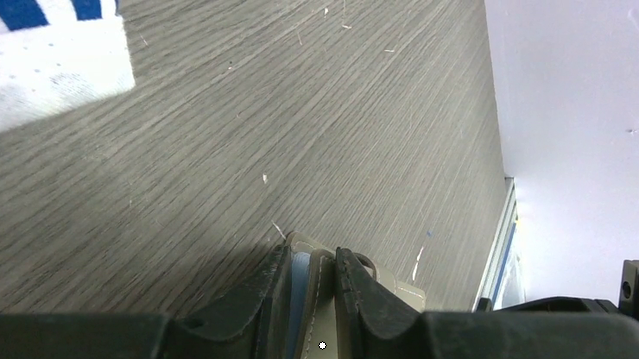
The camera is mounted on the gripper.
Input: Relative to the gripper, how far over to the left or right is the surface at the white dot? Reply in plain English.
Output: Probably 0.5 centimetres right.
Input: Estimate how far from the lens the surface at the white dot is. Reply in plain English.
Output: Roughly 14.7 centimetres.
